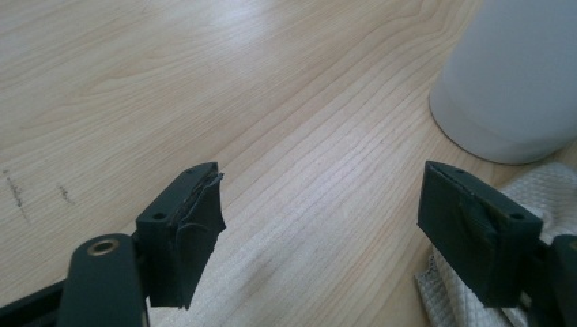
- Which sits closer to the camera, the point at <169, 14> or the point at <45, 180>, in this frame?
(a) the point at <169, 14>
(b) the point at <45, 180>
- (b) the point at <45, 180>
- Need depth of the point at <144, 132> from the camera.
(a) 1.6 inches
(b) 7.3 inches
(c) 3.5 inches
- (b) 7.3 inches
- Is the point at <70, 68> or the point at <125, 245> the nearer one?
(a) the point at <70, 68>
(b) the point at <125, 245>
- (b) the point at <125, 245>
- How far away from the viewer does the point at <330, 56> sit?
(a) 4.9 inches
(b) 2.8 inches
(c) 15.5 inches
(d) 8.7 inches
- (d) 8.7 inches
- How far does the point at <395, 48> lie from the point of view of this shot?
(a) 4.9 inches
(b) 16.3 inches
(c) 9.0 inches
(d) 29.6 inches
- (c) 9.0 inches
